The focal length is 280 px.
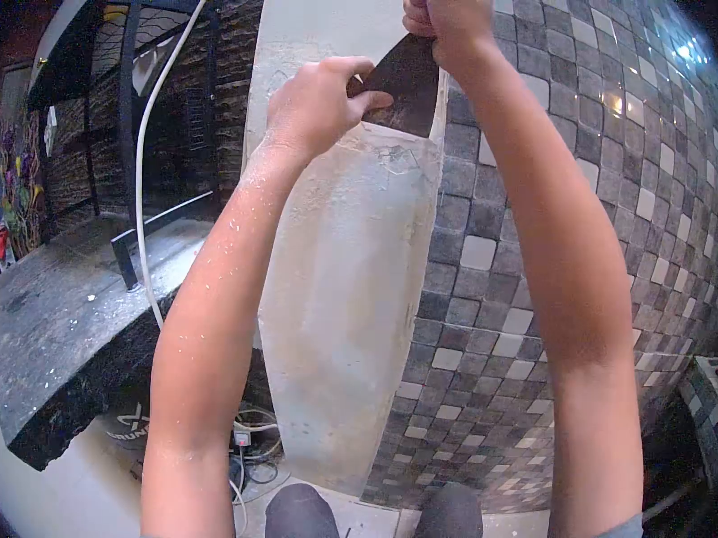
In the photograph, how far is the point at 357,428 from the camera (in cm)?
51.1

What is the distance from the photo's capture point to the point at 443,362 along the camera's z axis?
37.6 cm

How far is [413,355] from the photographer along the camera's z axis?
1.271 ft

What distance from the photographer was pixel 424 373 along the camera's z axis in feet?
1.288

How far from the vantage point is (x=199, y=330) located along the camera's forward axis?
0.489 ft

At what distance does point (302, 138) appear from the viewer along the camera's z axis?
0.179 metres

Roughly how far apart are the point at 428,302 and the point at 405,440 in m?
0.334

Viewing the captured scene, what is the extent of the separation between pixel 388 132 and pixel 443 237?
138mm

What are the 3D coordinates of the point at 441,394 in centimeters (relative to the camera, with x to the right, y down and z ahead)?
(13.6, 20.4, 40.3)

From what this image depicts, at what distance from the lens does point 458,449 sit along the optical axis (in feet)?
1.482

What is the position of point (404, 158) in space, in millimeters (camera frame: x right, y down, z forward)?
(54, -128, 299)

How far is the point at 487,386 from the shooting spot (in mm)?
372

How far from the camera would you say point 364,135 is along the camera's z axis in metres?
0.298

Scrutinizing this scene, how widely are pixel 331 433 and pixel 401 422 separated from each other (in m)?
0.188

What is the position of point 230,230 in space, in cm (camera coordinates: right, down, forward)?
(-8.4, -2.5, 16.4)
